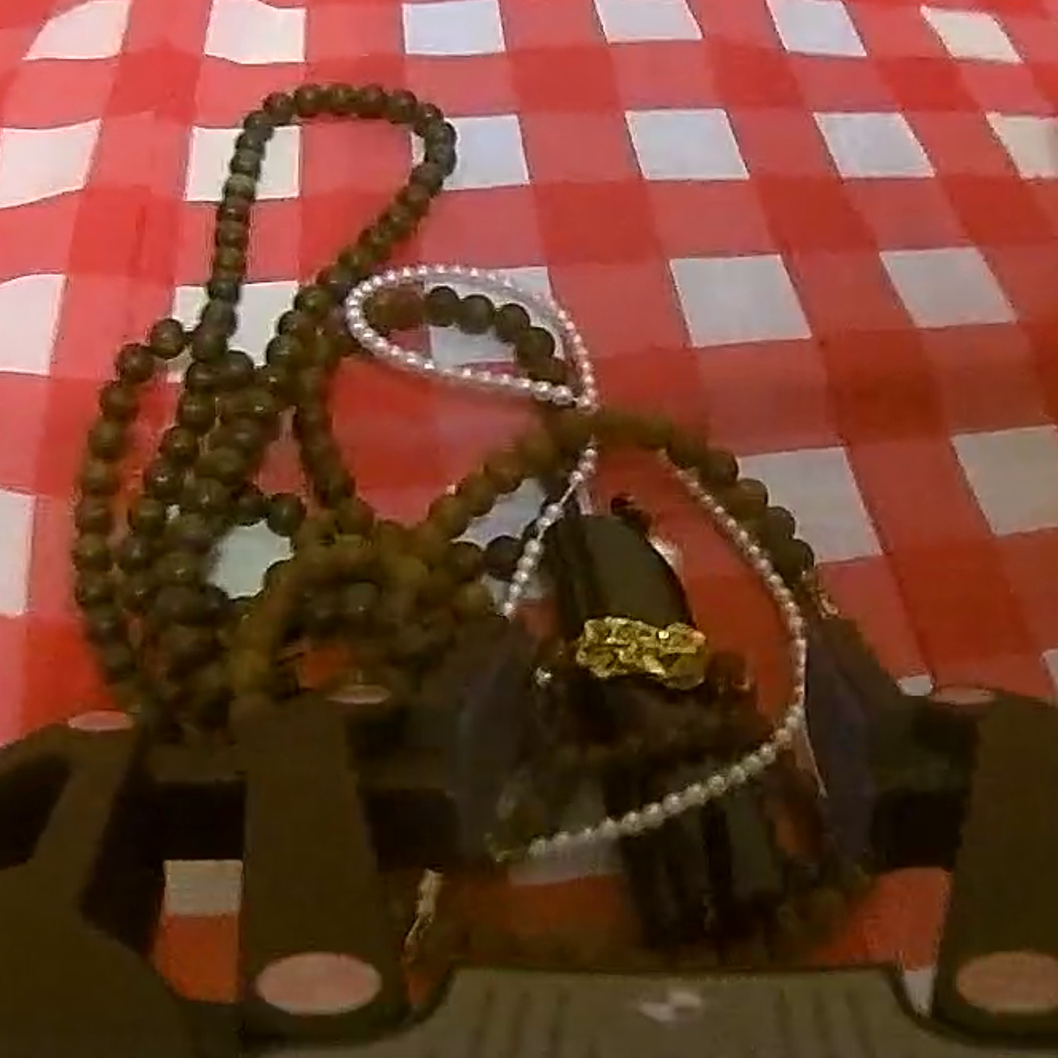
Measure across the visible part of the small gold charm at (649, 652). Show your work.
Physical size ≈ 2.2 cm
Edges: (573, 644), (711, 659)
Apparent size = √((711 − 573)² + (659 − 644)²) = 139 px
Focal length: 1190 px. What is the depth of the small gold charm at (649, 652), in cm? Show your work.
Depth = focal length × physical size / apparent size = 1190 × 2.2 / 139 = 18.8 cm
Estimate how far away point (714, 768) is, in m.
0.176
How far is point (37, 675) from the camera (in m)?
0.179
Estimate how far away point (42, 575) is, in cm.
19.0
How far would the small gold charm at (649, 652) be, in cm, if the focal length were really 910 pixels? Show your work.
Depth = focal length × physical size / apparent size = 910 × 2.2 / 139 = 14.4 cm
